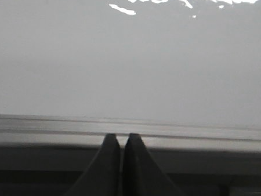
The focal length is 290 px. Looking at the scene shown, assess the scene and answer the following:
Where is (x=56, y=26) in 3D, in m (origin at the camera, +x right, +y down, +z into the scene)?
(-0.054, -0.052, 0.205)

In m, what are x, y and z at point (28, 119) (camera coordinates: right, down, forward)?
(-0.063, 0.013, 0.178)

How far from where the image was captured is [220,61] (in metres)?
0.22

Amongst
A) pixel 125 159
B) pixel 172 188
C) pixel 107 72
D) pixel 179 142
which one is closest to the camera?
pixel 172 188

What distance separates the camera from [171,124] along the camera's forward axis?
0.20 m

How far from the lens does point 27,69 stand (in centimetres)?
20.0

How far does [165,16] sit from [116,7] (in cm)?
3.9

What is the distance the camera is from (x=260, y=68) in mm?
229

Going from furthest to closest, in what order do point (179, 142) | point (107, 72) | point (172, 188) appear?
point (107, 72) → point (179, 142) → point (172, 188)

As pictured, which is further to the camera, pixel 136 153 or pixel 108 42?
pixel 108 42

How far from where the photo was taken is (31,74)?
0.657ft

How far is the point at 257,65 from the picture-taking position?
228 mm

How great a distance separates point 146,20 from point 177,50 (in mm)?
34

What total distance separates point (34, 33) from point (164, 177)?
0.517ft

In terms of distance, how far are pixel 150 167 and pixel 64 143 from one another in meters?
0.09

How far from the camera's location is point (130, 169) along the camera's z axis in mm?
92

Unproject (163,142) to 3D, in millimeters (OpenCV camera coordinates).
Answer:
(21, 28, 186)

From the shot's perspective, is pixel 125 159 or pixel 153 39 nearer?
pixel 125 159

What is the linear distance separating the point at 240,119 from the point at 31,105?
0.16 m

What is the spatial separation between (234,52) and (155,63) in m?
0.06

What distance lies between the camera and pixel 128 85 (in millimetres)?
211

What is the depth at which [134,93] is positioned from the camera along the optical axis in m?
0.21

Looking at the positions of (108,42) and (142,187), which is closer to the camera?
(142,187)
